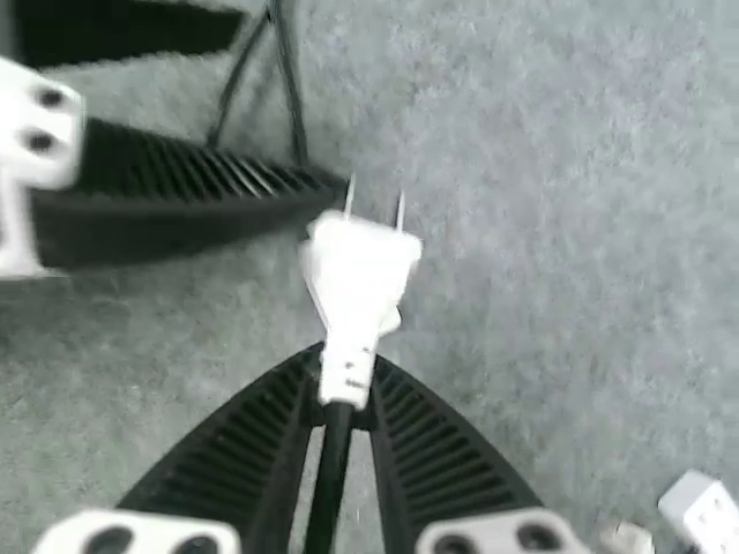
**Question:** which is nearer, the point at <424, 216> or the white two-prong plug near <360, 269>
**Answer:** white two-prong plug near <360, 269>

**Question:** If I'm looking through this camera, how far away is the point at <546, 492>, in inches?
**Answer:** 10.2

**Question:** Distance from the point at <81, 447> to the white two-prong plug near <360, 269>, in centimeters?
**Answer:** 15.7

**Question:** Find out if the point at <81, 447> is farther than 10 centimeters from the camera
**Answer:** yes

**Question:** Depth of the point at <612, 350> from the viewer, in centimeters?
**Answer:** 27.1

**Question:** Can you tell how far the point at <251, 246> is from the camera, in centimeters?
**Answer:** 22.9

